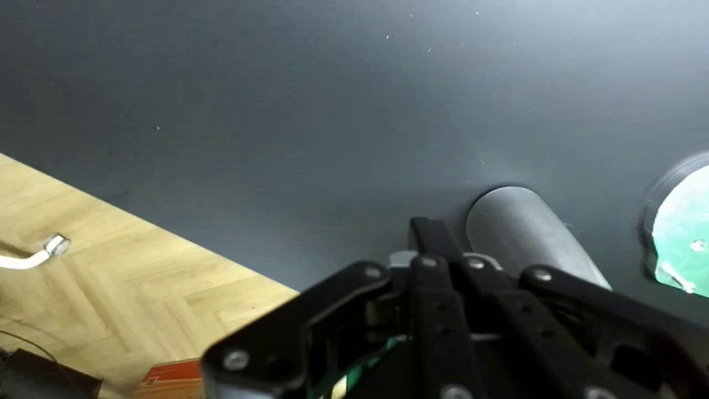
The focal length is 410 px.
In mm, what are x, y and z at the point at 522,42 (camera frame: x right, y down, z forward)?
(167, -161, 412)

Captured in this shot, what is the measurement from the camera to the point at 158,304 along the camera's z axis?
1514 millimetres

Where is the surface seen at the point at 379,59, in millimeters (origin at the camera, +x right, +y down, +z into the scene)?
(24, -149, 427)

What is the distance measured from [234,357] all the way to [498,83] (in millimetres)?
415

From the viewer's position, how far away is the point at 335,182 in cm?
48.4

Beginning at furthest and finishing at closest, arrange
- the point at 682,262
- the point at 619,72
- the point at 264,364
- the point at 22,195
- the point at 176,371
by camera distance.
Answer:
the point at 176,371 → the point at 22,195 → the point at 682,262 → the point at 619,72 → the point at 264,364

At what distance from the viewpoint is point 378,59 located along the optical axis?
0.427 m

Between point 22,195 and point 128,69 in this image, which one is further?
point 22,195

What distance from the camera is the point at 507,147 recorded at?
0.455m

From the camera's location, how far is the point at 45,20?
1.424 feet

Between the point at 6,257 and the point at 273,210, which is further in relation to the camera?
the point at 6,257

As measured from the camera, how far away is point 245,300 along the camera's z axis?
148.3 centimetres

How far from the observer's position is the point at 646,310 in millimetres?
106

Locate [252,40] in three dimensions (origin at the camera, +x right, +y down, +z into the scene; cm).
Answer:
(-11.0, -17.0, 42.8)

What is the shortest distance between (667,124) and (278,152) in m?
0.425

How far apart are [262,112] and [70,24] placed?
21.9cm

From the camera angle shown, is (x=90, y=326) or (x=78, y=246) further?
(x=90, y=326)

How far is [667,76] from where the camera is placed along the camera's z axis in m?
0.415

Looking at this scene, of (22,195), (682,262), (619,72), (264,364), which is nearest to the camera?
(264,364)

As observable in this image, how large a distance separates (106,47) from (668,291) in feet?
2.379

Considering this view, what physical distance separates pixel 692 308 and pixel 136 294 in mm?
1596

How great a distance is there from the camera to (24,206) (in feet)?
4.550

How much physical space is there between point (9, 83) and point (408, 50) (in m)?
0.452
